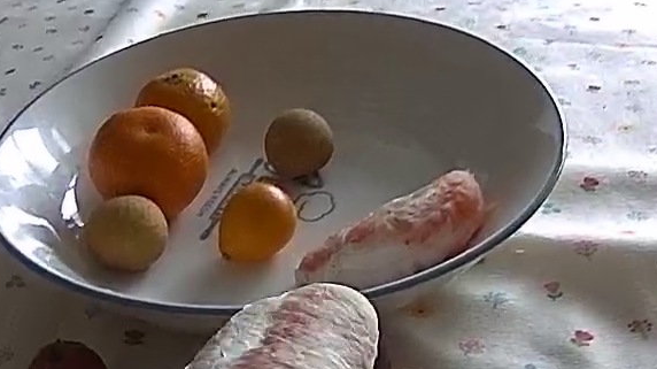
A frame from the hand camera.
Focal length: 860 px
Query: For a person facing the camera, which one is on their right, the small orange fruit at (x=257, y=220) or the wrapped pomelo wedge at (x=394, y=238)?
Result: the small orange fruit
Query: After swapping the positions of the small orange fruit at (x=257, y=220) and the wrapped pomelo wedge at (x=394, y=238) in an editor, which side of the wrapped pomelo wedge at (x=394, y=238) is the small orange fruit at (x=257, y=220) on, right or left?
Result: right
